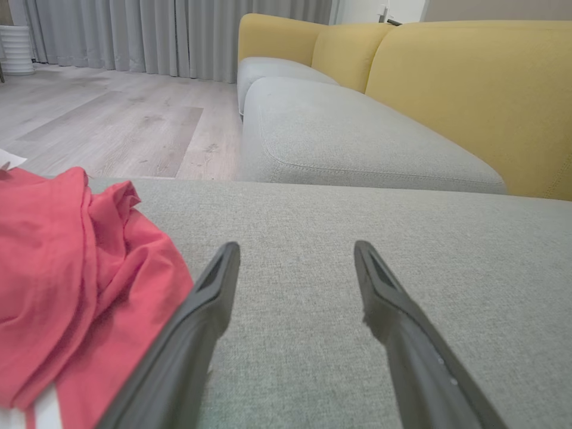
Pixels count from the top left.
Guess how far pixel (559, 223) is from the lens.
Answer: 33.5 centimetres
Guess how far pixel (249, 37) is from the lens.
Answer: 246.9 centimetres
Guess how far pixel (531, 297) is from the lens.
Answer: 20.0 centimetres
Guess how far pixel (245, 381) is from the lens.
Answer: 13.2 centimetres
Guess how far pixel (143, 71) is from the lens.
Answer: 310.7 centimetres
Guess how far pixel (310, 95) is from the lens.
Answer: 98.2 centimetres
